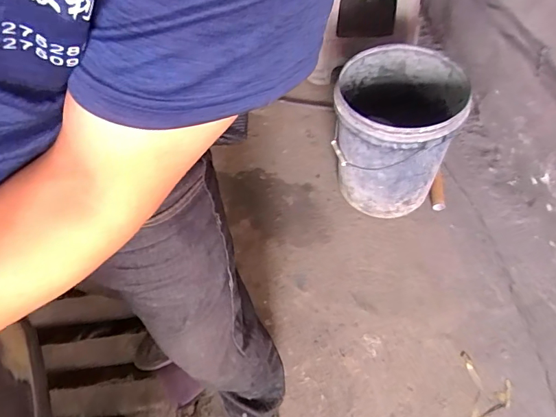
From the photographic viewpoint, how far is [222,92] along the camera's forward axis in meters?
0.237

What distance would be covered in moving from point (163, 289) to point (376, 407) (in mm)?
733

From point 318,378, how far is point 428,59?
0.865 m

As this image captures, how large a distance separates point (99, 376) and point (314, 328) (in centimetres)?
59.2

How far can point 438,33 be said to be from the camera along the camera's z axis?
1.573 meters

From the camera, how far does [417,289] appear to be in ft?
3.884

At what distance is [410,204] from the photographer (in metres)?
1.242

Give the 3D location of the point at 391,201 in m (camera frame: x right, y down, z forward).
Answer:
(0.320, -0.020, 1.222)

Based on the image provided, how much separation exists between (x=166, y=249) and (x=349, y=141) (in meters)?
0.743

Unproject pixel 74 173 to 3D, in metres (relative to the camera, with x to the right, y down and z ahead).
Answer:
(-0.129, -0.022, 0.275)

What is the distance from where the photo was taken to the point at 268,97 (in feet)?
0.885

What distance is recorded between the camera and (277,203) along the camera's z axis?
1372 mm

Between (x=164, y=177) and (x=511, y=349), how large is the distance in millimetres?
1094

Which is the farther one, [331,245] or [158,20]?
[331,245]

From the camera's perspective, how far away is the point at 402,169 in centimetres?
110.4

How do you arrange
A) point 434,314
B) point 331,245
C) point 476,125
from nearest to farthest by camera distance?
point 434,314
point 331,245
point 476,125

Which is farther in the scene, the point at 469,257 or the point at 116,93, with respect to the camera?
the point at 469,257

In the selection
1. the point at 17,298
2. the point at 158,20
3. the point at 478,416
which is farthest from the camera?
the point at 478,416

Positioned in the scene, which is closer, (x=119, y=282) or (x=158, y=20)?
(x=158, y=20)

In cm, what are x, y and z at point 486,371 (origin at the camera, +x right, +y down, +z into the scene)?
(50.9, 39.8, 106.2)

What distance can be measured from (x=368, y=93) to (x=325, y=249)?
45.2 centimetres

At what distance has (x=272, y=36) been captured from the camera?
8.68 inches

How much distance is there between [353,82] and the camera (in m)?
1.185
